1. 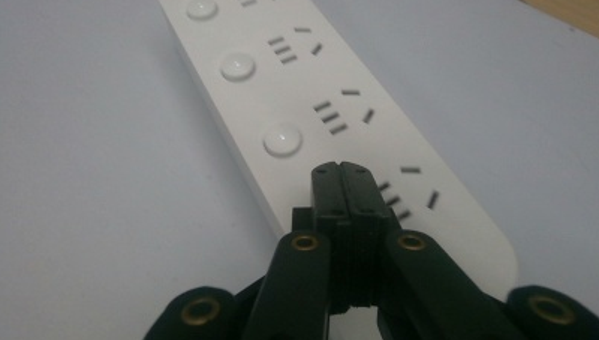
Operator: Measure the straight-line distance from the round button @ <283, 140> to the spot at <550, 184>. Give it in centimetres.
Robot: 13.5
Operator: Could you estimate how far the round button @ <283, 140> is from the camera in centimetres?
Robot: 12.6
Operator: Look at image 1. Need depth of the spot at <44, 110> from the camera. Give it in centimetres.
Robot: 16.9
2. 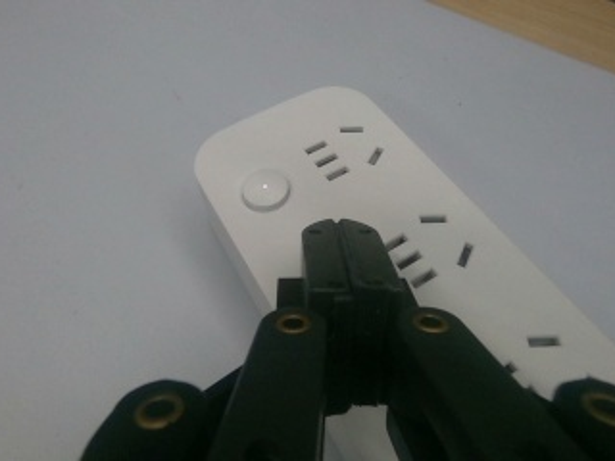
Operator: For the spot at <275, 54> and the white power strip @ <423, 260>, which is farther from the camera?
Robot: spot at <275, 54>
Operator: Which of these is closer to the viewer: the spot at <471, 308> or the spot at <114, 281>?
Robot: spot at <471, 308>
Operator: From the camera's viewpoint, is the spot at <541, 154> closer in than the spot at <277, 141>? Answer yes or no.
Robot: No
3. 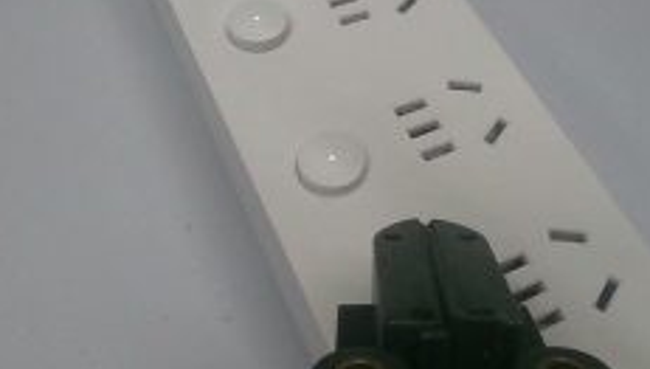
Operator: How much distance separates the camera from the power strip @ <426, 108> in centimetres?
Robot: 13.6
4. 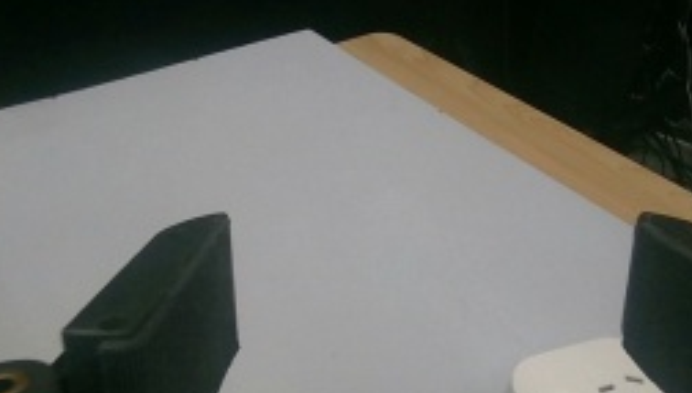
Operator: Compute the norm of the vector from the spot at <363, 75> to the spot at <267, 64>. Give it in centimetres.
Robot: 8.9
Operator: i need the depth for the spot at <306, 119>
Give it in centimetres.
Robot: 47.3
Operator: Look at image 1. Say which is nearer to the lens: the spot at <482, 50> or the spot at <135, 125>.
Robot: spot at <135, 125>
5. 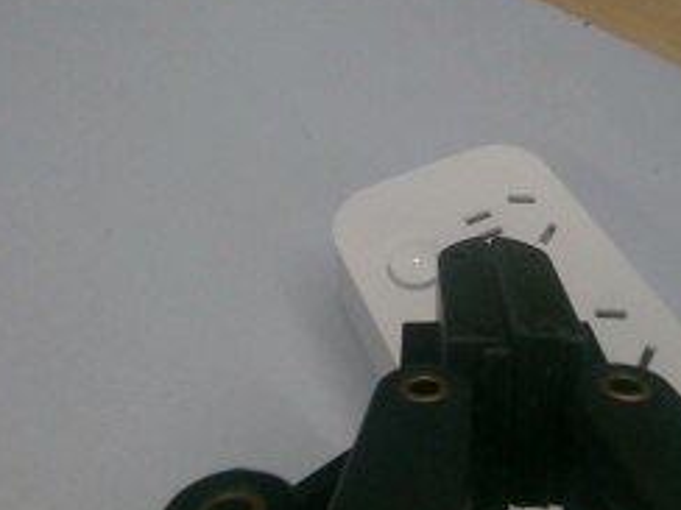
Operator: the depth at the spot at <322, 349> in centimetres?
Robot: 18.2
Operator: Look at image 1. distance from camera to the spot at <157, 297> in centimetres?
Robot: 13.2
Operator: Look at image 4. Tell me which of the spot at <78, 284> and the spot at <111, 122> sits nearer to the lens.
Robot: spot at <78, 284>
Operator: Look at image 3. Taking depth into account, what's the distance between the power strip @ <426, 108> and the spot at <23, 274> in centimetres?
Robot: 10.4
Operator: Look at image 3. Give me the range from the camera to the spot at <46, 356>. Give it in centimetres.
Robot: 14.0
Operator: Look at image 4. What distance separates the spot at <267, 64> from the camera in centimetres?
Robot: 55.0
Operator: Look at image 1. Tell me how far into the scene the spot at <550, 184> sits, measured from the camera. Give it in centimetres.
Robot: 15.8
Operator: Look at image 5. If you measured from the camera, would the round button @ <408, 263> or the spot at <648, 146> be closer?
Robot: round button @ <408, 263>
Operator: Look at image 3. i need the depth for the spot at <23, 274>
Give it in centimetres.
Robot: 15.0
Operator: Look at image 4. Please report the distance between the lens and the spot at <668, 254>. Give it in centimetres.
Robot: 8.7
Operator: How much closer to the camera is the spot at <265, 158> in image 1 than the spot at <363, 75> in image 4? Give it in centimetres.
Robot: 41.4
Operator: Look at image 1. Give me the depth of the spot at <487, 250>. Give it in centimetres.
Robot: 11.0
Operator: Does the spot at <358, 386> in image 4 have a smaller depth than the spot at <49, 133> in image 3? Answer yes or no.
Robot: No
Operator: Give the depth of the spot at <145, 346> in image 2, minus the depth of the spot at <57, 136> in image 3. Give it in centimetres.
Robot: -3.6
